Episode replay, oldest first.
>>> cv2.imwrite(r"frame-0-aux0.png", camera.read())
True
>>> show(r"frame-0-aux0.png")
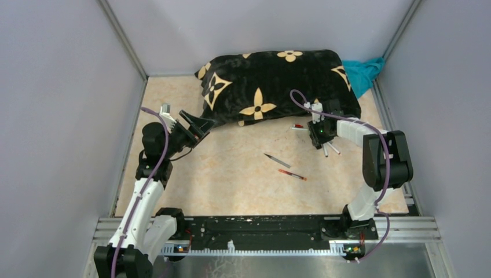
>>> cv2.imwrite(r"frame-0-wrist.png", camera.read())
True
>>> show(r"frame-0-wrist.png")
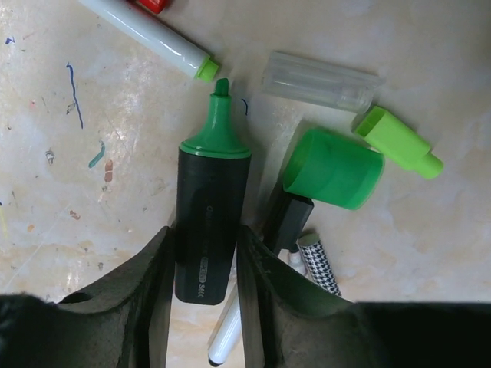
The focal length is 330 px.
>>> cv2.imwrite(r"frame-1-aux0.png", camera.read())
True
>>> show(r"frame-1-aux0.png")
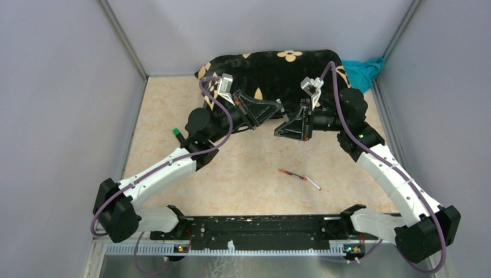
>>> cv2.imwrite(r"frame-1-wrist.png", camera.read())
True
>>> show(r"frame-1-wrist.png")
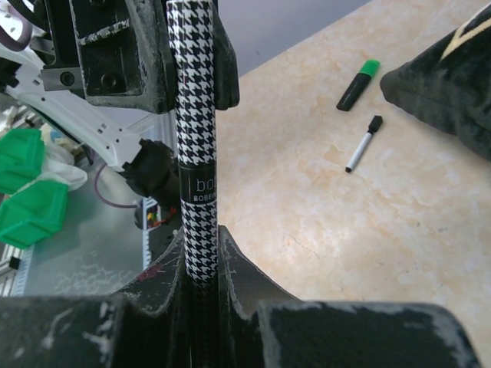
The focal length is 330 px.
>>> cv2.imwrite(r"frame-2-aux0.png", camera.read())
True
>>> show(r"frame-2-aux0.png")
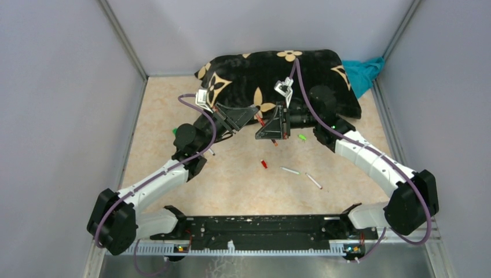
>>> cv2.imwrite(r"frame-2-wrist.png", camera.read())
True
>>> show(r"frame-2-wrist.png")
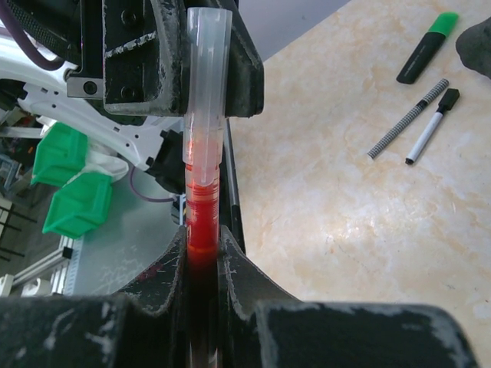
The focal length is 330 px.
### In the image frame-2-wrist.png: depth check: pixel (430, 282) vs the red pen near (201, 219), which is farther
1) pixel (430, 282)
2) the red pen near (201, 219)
1) pixel (430, 282)

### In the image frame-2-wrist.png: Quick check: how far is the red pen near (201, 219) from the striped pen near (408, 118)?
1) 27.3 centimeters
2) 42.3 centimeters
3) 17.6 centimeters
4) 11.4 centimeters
2) 42.3 centimeters

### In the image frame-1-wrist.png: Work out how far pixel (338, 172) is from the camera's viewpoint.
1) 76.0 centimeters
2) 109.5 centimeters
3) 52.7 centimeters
3) 52.7 centimeters

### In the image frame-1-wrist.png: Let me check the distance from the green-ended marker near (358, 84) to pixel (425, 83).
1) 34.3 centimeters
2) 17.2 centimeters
2) 17.2 centimeters

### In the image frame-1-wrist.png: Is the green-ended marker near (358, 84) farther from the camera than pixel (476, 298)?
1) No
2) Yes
2) Yes

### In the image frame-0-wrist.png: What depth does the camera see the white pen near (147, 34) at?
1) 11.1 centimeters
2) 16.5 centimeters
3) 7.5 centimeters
1) 11.1 centimeters

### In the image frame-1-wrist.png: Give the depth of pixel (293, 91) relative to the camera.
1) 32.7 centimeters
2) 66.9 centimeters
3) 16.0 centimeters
2) 66.9 centimeters

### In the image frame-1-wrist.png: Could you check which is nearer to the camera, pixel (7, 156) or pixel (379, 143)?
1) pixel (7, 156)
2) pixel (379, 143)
2) pixel (379, 143)

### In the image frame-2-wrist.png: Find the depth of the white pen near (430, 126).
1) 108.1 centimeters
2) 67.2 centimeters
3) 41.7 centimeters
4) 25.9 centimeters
3) 41.7 centimeters

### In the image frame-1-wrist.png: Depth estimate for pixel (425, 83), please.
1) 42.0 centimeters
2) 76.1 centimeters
1) 42.0 centimeters

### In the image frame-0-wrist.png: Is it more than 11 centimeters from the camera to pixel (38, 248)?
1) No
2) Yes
2) Yes

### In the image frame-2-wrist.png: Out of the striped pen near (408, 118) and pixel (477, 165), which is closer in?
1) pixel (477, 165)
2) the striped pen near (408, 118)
1) pixel (477, 165)

